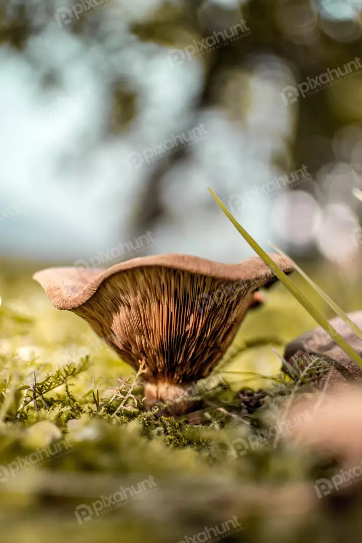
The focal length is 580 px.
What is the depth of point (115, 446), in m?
0.128
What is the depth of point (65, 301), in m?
0.159
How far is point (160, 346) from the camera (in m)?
0.171
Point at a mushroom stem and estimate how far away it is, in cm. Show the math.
Position in the image: (171, 396)
Endpoints: (144, 391), (200, 402)
Apparent size = sqrt((200 - 144)^2 + (402 - 391)^2) = 57 px
Real size ≈ 1.8 cm
Distance from the camera = focal length * real size / apparent size = 580 * 1.8 / 57 = 18.3 cm
